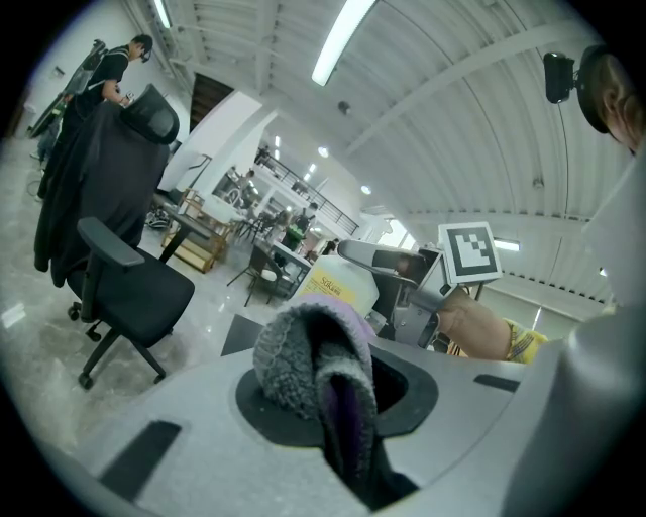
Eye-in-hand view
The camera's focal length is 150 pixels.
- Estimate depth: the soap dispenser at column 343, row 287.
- 0.203 metres
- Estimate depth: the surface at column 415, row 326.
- 0.160 metres
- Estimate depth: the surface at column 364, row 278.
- 0.200 metres
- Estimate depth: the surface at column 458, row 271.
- 0.134 metres
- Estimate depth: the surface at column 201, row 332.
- 0.914 metres
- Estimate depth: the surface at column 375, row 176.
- 2.758 metres
